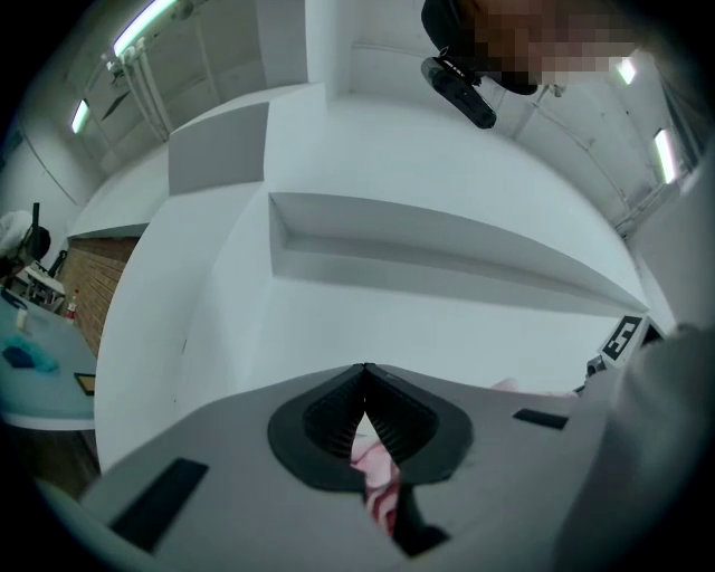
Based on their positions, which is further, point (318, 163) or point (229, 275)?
point (318, 163)

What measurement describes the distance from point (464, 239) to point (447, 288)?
14.5 centimetres

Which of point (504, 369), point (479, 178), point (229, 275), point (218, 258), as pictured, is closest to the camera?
point (218, 258)

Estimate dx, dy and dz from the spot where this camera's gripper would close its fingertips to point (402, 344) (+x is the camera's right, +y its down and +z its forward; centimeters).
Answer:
(9.1, 9.1, 26.7)

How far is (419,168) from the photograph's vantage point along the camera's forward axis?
30.7 centimetres

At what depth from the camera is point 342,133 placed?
10.91 inches

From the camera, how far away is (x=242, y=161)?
0.960 feet

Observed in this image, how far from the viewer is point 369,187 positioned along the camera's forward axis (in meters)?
0.34

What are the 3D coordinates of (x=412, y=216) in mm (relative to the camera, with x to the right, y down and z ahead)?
(123, -160, 373)

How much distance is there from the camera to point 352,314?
0.40 metres

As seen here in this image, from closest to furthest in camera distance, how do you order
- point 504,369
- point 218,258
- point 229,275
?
point 218,258, point 229,275, point 504,369

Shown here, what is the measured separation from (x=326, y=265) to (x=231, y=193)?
294 millimetres

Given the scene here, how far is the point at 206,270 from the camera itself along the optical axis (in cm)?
21.8

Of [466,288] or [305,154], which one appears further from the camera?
[466,288]

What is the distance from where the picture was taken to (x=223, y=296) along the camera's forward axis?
0.834 ft

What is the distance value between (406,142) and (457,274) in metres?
0.38

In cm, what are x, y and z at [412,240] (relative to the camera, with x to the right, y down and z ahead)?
(14.7, -12.1, 45.5)

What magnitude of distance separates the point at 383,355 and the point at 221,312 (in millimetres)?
343

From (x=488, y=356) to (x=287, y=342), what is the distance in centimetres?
52.1

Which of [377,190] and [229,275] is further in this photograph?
[377,190]

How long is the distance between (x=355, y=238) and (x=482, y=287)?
41.3cm

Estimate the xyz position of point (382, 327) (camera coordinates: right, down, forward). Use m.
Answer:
(0.052, 0.106, 0.391)

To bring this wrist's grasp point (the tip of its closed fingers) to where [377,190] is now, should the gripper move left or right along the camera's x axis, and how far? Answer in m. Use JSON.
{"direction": "right", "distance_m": 0.028}

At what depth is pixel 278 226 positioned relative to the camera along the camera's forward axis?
0.41 metres

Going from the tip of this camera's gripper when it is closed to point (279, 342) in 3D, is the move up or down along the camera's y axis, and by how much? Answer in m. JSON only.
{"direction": "down", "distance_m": 0.085}

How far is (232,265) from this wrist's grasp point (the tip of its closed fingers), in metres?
0.31

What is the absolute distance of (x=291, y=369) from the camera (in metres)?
0.34
